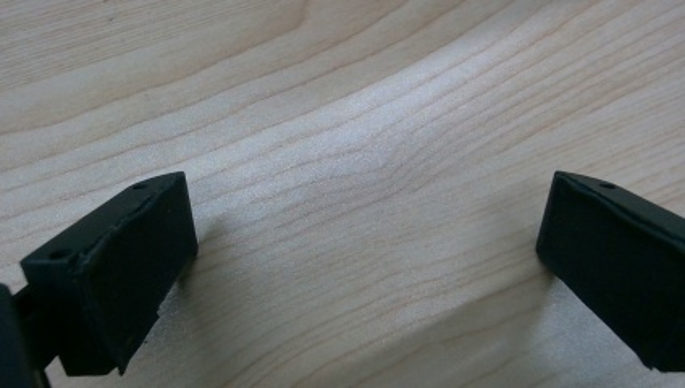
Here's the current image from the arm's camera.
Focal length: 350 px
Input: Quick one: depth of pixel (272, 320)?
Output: Approximately 9.1 cm
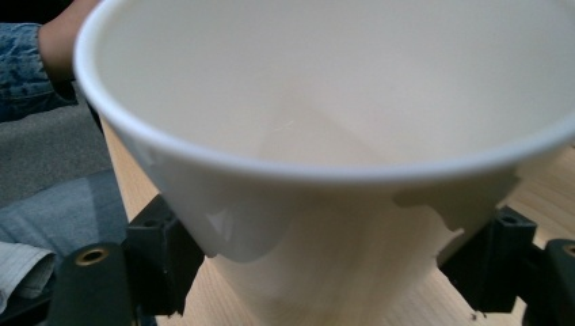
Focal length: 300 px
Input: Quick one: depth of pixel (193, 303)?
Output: Approximately 16.2 cm
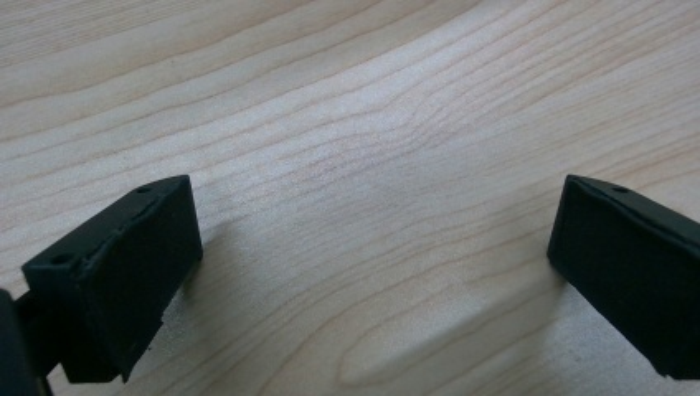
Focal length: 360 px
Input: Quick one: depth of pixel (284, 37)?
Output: Approximately 12.7 cm
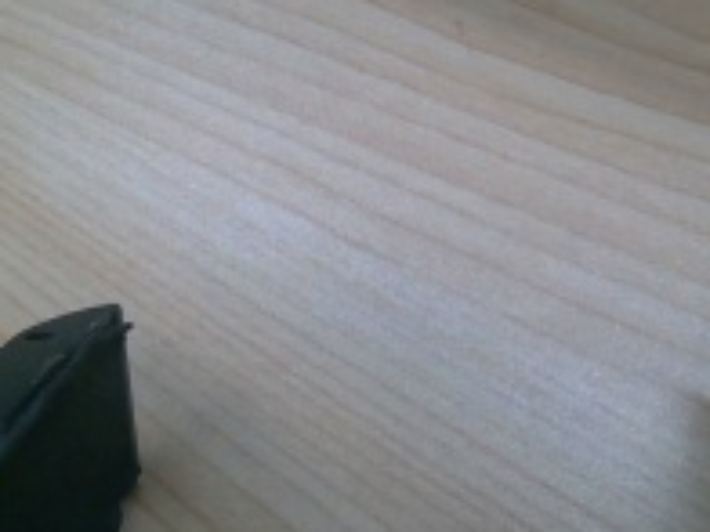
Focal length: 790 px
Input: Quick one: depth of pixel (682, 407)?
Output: Approximately 10.5 cm
